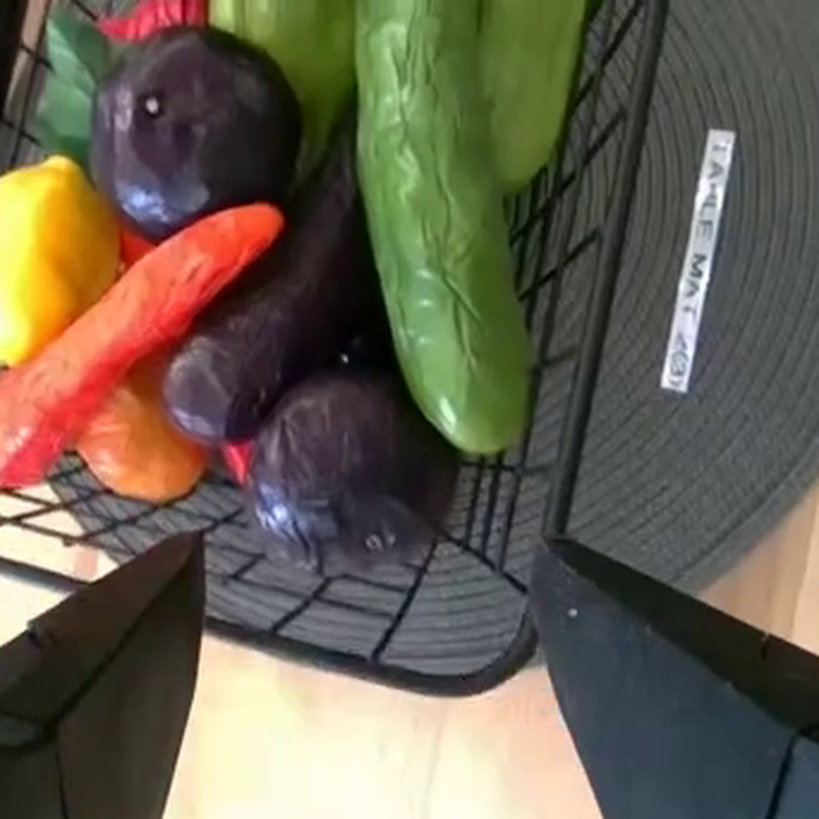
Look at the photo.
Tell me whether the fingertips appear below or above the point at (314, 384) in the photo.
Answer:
Below
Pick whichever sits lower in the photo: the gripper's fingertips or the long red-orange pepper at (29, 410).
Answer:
The gripper's fingertips
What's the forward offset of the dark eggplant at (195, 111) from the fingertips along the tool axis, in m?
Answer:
~0.137 meters
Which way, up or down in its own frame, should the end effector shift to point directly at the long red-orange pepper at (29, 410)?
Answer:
Down
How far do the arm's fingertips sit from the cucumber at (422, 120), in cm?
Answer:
~13.8 centimeters
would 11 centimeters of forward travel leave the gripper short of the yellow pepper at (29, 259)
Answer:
Yes
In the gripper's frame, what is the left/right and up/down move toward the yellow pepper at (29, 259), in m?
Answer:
0.102 meters left; 0.025 meters up
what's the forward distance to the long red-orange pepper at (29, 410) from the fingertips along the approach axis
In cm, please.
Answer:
~14.1 centimeters
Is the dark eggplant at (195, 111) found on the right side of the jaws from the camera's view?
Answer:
No
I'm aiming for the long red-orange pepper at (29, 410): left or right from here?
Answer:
Left
